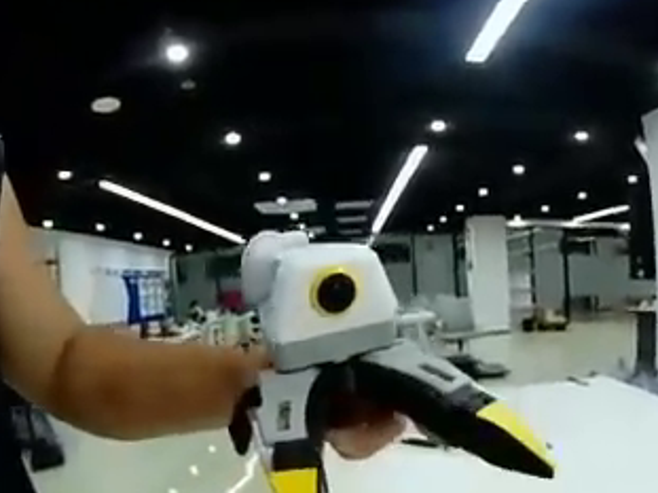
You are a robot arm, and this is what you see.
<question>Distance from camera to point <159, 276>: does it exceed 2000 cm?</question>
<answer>no</answer>
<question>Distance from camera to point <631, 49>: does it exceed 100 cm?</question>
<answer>yes</answer>
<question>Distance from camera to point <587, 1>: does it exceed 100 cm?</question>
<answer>yes</answer>
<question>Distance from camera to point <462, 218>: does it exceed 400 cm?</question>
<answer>yes</answer>
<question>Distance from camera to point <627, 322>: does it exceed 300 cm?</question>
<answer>yes</answer>
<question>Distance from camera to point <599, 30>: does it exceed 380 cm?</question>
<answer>no</answer>
